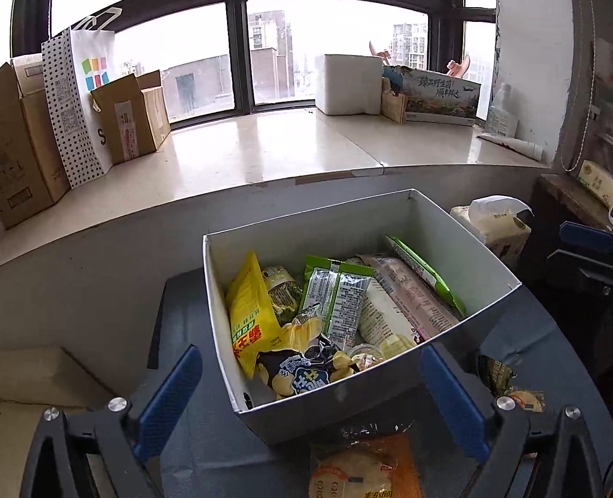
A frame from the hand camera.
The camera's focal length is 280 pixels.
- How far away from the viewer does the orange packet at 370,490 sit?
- That's 6 inches.
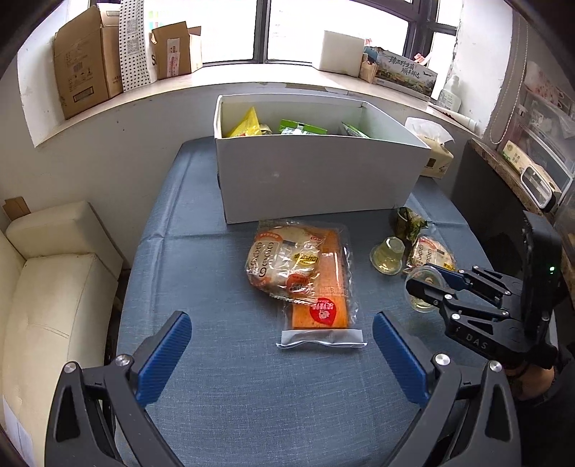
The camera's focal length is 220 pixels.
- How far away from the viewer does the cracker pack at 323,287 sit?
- That's 9 inches.
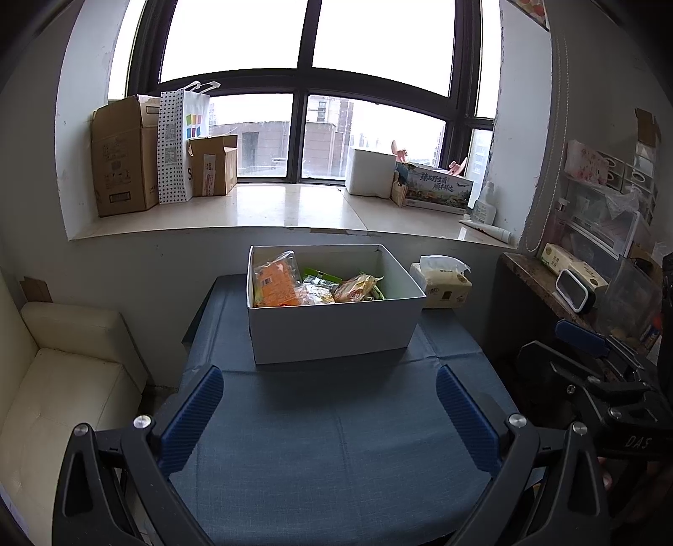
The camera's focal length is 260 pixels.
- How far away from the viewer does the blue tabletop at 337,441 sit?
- That's 12 inches.
